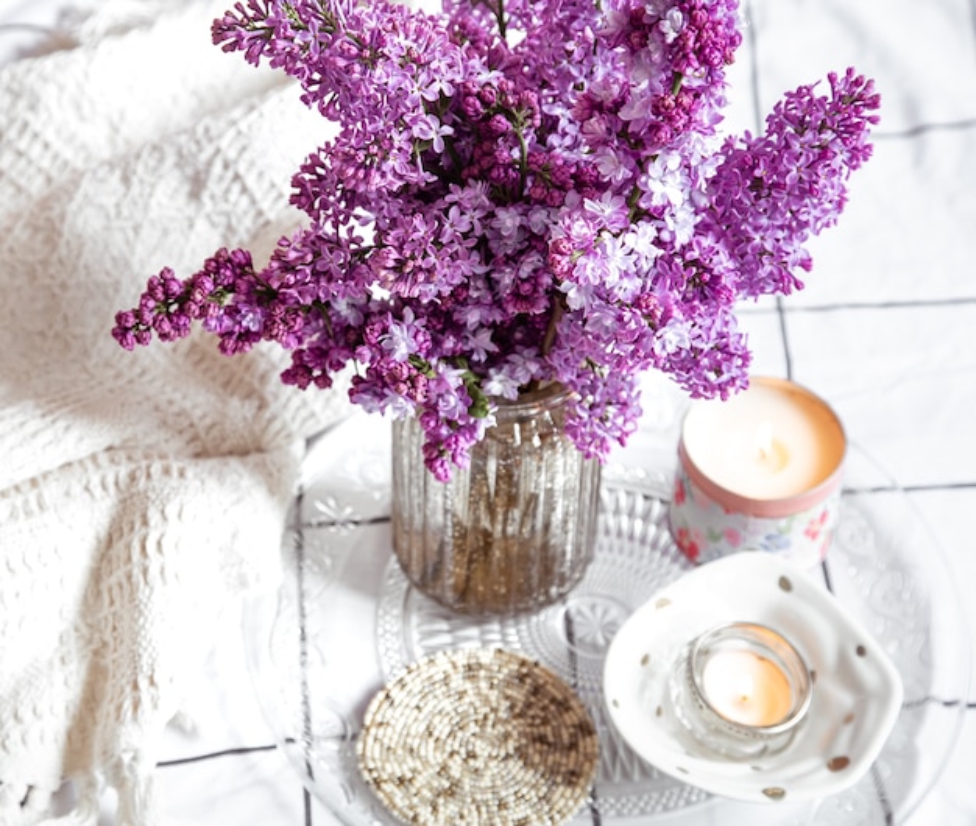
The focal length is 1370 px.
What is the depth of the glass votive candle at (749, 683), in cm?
77.5
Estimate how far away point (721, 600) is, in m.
0.78
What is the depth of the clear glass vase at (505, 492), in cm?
79.8
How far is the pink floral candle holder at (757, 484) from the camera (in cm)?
84.2
